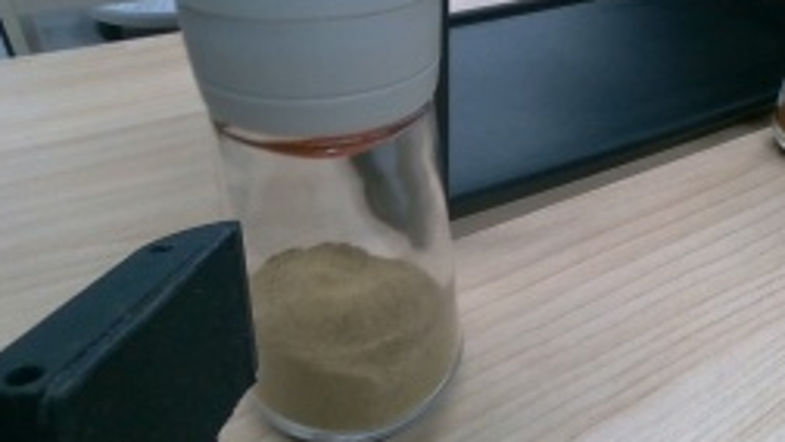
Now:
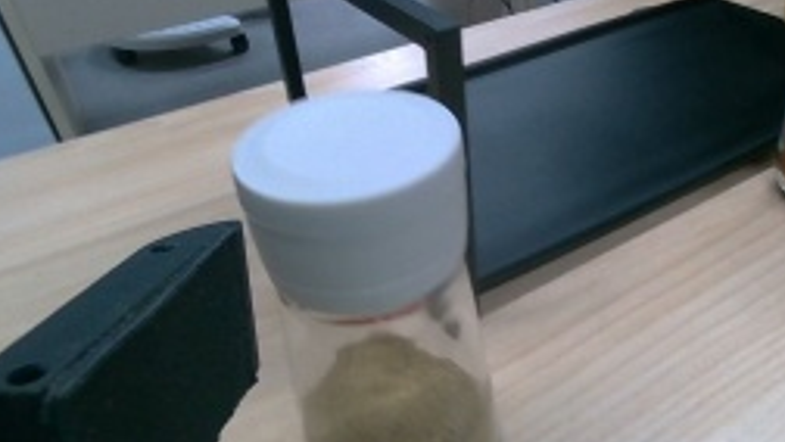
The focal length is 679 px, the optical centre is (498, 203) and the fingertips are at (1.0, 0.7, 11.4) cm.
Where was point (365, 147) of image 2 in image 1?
out of view
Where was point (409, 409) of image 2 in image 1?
[360, 303]
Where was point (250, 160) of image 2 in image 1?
out of view
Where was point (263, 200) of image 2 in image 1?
out of view
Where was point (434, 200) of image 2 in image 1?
out of view
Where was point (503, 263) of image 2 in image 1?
[478, 185]
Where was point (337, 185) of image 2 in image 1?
out of view
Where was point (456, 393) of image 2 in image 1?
[415, 294]
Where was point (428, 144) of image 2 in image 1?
out of view
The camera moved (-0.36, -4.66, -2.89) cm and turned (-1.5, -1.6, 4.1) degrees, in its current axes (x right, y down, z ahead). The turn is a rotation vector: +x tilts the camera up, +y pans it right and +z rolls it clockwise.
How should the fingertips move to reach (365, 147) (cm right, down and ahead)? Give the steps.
Same point in image 1: out of view, so can't triangulate
Estimated depth ≈ 18.7 cm
Right of the camera = (x − centre x) × depth / focal length = (365 − 498) × 18.7 / 679 = -3.7 cm
Down from the camera = (y − centre y) × depth / focal length = (147 − 203) × 18.7 / 679 = -1.5 cm
From the fingertips = (right, down, depth) − fingertips = (-3.7, -1.5, 18.7) − (1.0, 0.7, 11.4) = (-4.7, -2.2, 7.3) cm
Between the fingers? no
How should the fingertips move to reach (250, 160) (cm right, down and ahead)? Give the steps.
Same point in image 1: out of view, so can't triangulate
Estimated depth ≈ 18.5 cm
Right of the camera = (x − centre x) × depth / focal length = (250 − 498) × 18.5 / 679 = -6.8 cm
Down from the camera = (y − centre y) × depth / focal length = (160 − 203) × 18.5 / 679 = -1.2 cm
From the fingertips = (right, down, depth) − fingertips = (-6.8, -1.2, 18.5) − (1.0, 0.7, 11.4) = (-7.8, -1.9, 7.1) cm
Between the fingers? no
